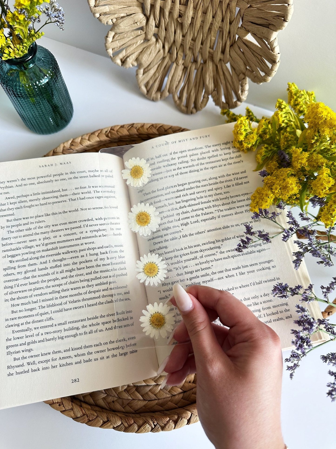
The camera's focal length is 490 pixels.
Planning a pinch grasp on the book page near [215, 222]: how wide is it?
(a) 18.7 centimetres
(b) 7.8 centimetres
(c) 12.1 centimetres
c
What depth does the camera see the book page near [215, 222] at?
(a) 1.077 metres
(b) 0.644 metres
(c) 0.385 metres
c
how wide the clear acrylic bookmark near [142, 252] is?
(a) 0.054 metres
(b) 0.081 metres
a
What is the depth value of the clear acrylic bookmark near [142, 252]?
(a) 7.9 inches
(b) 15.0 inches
b
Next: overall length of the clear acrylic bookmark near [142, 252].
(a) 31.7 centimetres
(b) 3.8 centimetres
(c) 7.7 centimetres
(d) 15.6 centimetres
d
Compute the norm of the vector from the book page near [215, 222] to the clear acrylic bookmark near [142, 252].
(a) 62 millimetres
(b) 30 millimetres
a
